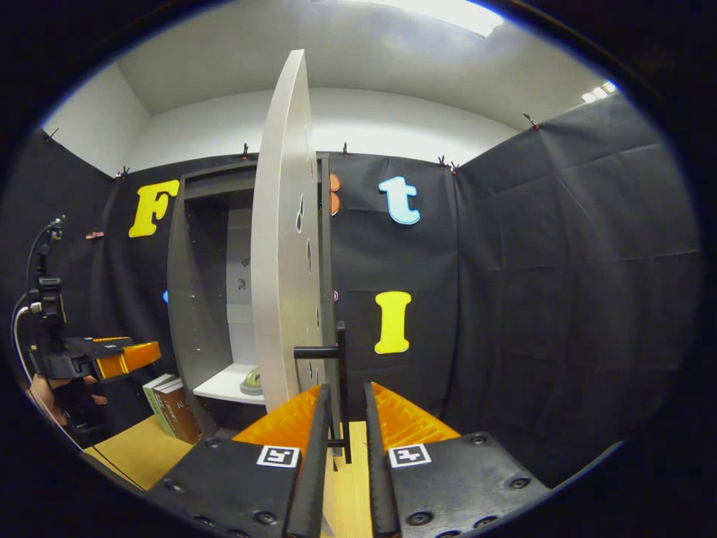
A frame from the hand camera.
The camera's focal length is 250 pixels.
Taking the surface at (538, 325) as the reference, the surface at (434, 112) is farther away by 601 mm.
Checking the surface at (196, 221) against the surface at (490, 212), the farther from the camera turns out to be the surface at (490, 212).
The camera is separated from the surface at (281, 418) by 95 mm.
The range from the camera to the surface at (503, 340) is 833 mm.
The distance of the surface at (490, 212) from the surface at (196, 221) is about 1096 mm.
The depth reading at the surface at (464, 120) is 1344 mm.
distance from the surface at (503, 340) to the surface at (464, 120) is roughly 1684 mm
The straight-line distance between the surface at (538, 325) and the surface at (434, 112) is 1592 mm.
